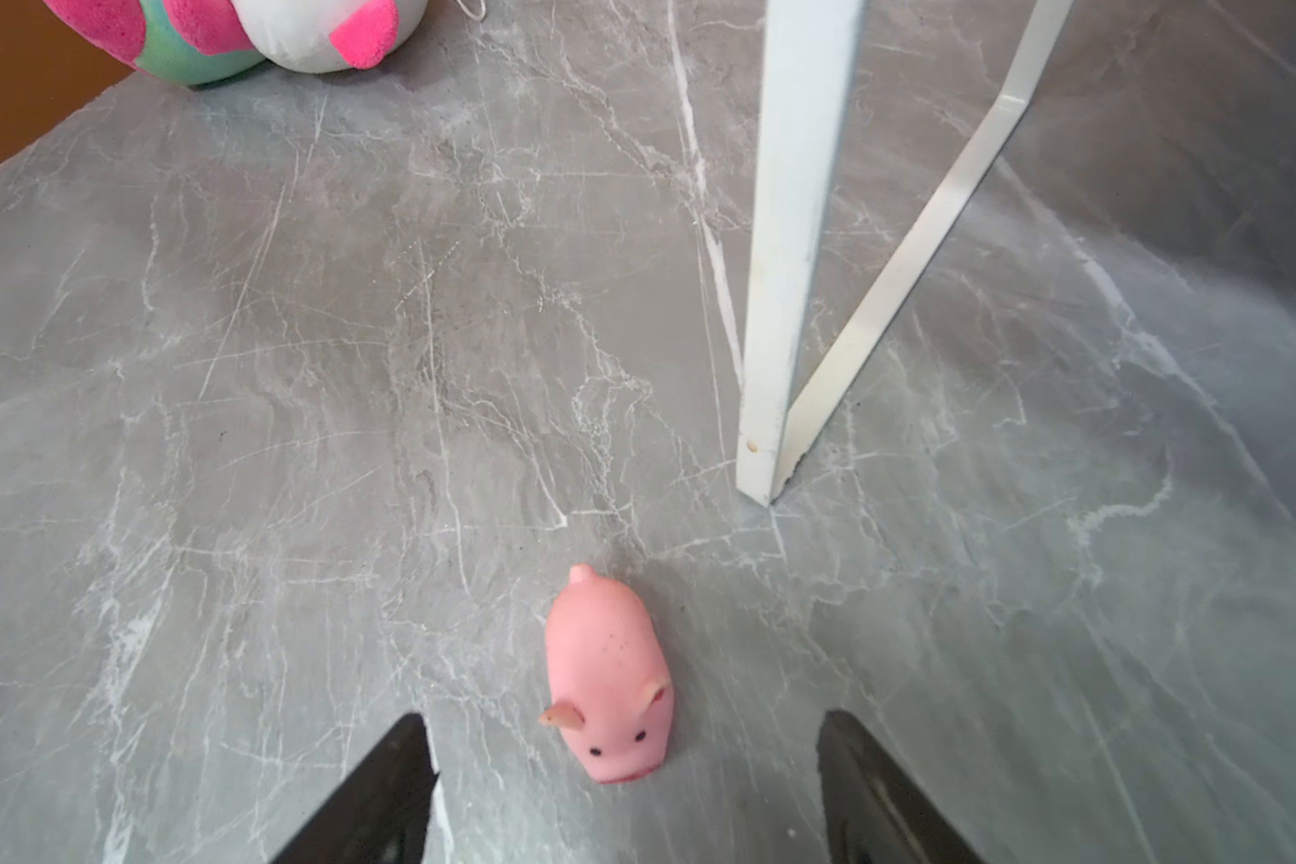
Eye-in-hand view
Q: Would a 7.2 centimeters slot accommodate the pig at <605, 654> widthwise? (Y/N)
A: Y.
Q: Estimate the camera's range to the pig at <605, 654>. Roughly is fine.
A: 14 centimeters.
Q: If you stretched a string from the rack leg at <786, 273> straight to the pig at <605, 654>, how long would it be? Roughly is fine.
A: 10 centimeters.
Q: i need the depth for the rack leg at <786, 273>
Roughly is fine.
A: 10 centimeters.
